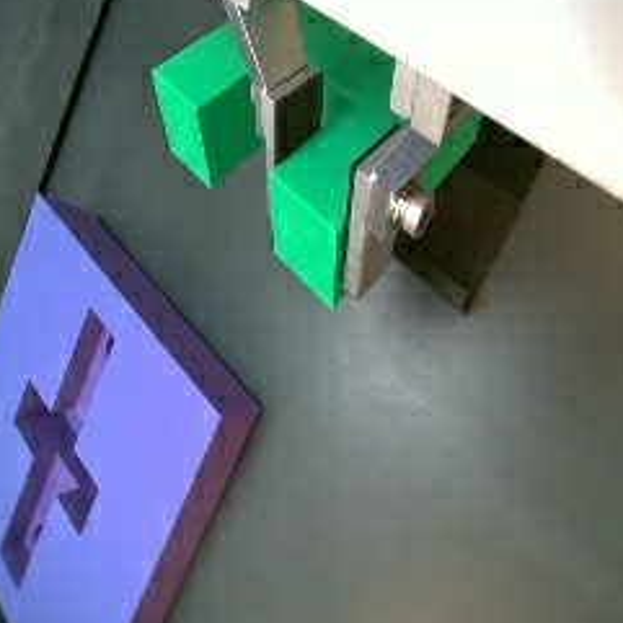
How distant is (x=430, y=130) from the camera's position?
10.4cm

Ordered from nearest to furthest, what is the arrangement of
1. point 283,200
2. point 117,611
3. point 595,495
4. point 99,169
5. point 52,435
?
point 283,200 → point 595,495 → point 117,611 → point 52,435 → point 99,169

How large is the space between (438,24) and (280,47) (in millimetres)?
76

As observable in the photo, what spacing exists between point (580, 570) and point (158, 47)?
42.2 centimetres

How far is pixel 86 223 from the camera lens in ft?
1.143

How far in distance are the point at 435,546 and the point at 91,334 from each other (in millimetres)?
275

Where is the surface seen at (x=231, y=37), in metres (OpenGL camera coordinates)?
(-0.037, 0.094, -0.183)

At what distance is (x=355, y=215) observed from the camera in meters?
0.125

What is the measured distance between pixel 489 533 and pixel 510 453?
0.123 ft

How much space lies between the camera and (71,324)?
307 millimetres

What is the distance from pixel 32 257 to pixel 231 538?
24.0cm

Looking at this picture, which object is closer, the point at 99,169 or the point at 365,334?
the point at 365,334

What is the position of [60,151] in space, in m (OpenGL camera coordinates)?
(-0.257, 0.123, -0.405)

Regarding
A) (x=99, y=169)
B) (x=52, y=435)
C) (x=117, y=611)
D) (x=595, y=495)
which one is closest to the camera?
(x=595, y=495)

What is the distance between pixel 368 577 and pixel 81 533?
21.2 cm

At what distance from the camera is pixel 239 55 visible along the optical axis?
178 mm

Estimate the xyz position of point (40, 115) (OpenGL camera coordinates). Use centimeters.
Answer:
(-26.7, 14.5, -38.7)

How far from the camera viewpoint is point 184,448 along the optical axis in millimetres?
259

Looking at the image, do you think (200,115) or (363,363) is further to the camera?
(363,363)

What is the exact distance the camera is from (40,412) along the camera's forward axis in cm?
34.6

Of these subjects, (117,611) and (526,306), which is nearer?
(526,306)

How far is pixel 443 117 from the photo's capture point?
99 mm

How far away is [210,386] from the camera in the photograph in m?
0.270
